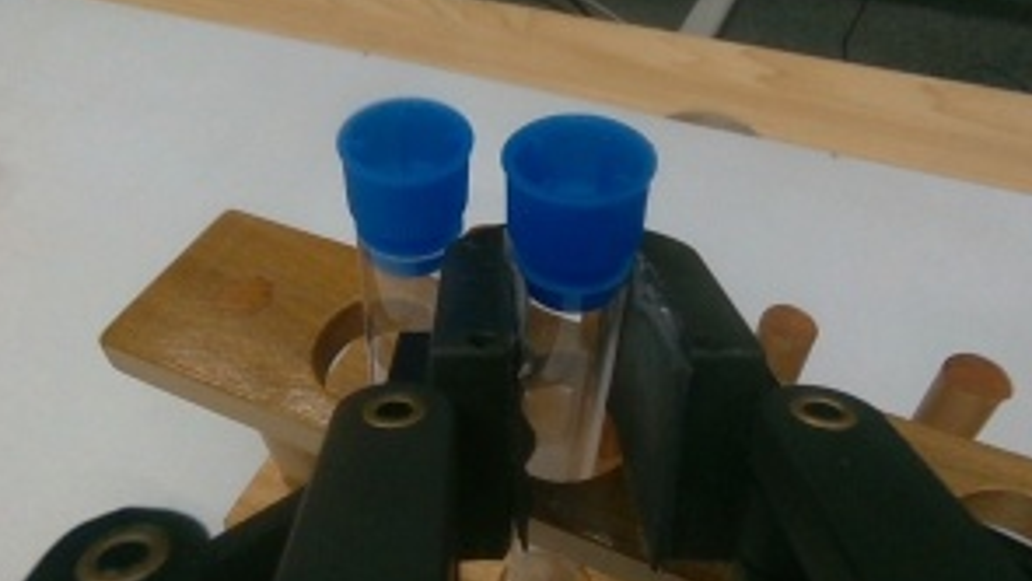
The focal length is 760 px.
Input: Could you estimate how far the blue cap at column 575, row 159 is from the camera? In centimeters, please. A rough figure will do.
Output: Maybe 7 cm.
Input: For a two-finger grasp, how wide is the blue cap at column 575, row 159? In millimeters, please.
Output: Roughly 13 mm.
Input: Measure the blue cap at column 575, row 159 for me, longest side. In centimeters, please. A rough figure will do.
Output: Somewhere around 2 cm.
